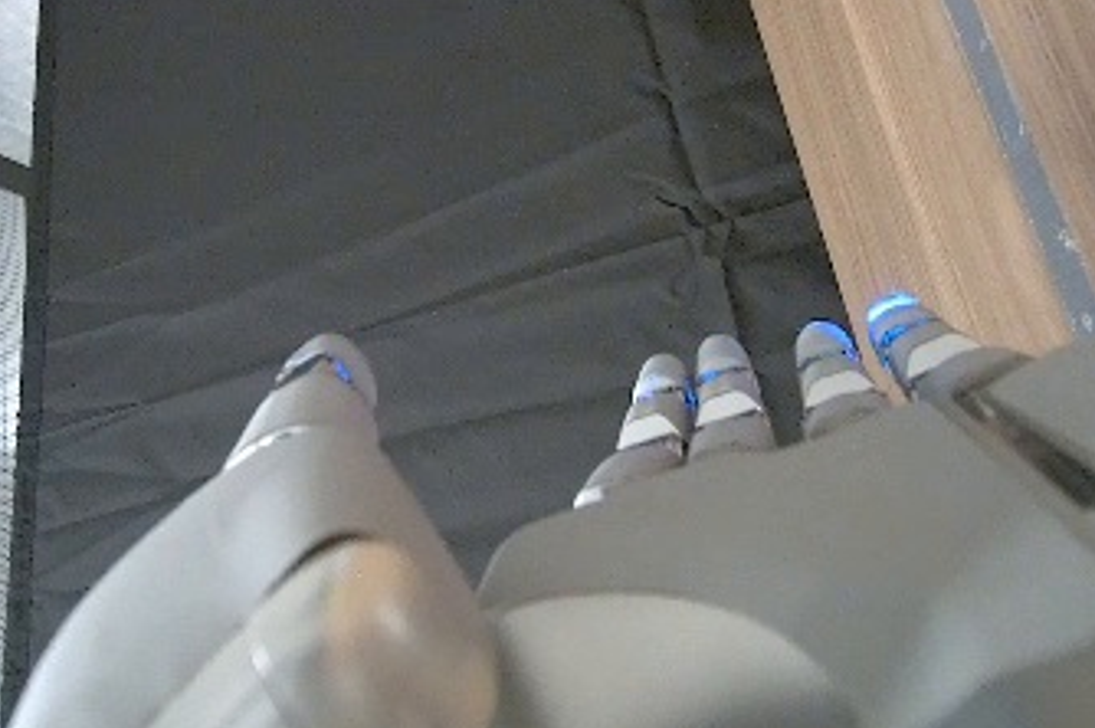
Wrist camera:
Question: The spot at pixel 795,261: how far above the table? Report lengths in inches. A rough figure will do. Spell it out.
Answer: Zero inches

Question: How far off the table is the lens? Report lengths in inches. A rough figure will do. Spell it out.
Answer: Five inches

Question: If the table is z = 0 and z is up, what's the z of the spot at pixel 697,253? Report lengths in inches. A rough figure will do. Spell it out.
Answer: Three inches

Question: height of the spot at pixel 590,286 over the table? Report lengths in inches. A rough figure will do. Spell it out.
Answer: Seven inches

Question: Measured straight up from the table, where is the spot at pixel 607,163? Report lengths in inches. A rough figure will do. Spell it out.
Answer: Five inches

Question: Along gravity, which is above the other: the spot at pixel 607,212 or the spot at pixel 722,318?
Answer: The spot at pixel 607,212

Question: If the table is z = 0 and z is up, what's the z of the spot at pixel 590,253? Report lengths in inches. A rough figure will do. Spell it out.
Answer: Six inches

